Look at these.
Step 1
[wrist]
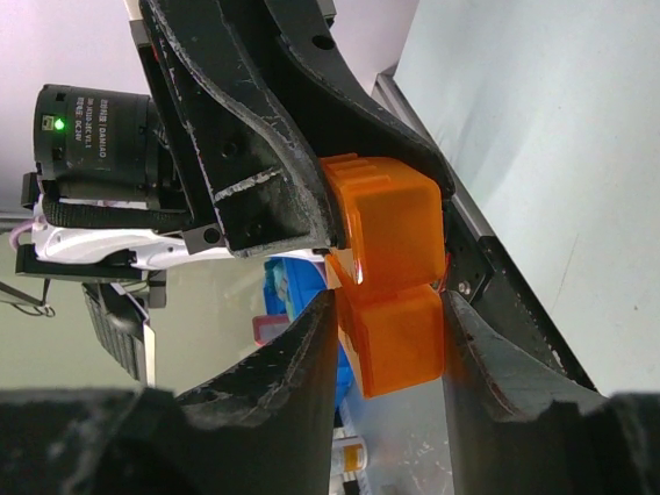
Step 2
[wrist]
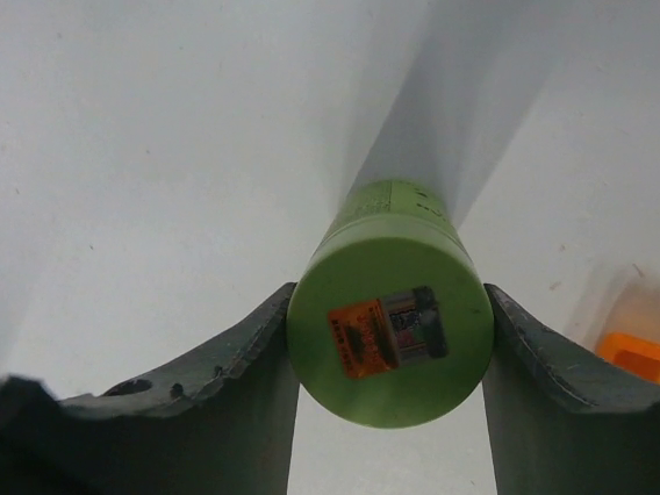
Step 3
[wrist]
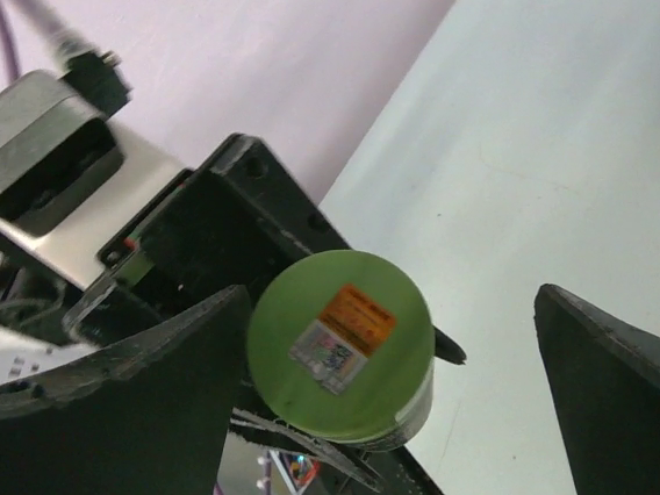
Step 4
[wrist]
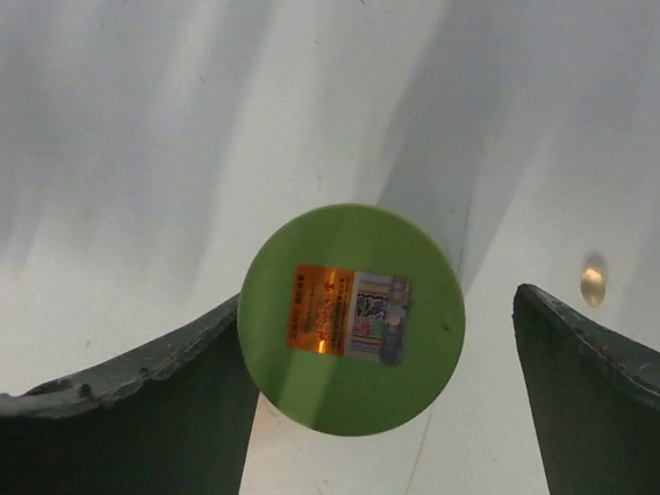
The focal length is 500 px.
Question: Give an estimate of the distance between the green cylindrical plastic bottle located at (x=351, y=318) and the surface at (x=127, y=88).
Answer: ~19.4 centimeters

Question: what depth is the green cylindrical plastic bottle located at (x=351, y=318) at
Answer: ~10.1 centimeters

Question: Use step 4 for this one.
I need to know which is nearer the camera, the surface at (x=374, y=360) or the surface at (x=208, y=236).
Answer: the surface at (x=374, y=360)

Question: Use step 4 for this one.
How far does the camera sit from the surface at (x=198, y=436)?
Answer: ~9.9 centimeters

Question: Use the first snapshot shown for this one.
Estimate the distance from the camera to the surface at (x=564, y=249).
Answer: ~38.9 centimeters

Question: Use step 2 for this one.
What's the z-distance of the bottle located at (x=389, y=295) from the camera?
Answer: ~11.5 centimeters

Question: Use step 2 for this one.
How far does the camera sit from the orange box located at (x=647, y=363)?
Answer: ~20.1 centimeters

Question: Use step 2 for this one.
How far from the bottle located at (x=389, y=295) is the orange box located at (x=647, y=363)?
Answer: ~15.6 centimeters

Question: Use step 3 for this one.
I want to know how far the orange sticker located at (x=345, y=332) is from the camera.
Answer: ~12.8 centimeters

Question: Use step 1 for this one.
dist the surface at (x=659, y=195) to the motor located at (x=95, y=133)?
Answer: ~33.3 centimeters

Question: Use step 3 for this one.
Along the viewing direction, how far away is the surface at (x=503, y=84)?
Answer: ~60.8 centimeters

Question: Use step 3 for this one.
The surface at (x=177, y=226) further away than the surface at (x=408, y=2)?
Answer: no

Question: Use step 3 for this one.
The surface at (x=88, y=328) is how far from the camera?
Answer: ~17.4 centimeters

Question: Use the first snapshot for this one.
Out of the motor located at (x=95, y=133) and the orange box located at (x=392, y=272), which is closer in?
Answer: the orange box

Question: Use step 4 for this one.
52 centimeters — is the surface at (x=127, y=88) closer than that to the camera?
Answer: yes

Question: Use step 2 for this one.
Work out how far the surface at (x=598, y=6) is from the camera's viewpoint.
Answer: ~18.6 centimeters

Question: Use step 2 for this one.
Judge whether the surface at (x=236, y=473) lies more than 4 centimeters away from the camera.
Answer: yes

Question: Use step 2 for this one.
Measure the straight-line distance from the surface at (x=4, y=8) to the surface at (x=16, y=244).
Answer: ~10.1 centimeters

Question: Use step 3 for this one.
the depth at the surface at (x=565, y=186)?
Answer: ~48.3 centimeters

